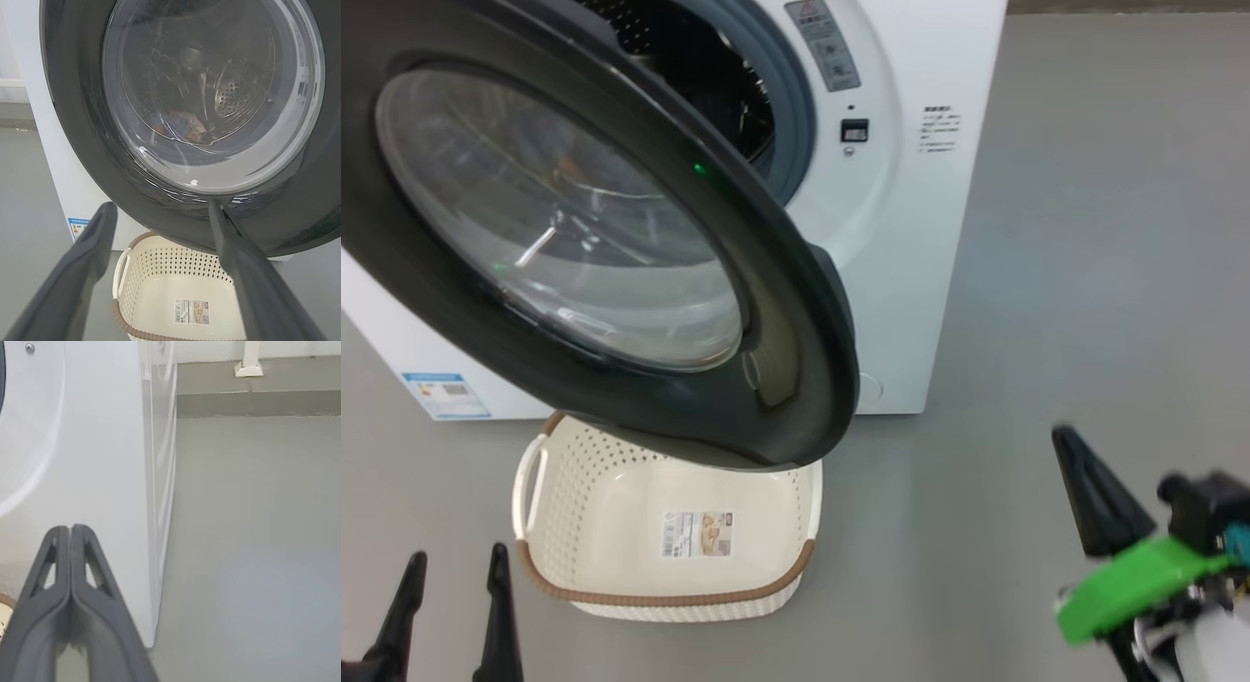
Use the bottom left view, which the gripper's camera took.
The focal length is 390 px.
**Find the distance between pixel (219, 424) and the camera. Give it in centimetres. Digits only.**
108.4

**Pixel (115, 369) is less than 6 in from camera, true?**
no

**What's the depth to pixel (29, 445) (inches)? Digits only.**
14.3

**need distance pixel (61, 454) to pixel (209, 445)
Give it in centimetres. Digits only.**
68.4

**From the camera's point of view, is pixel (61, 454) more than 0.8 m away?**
no

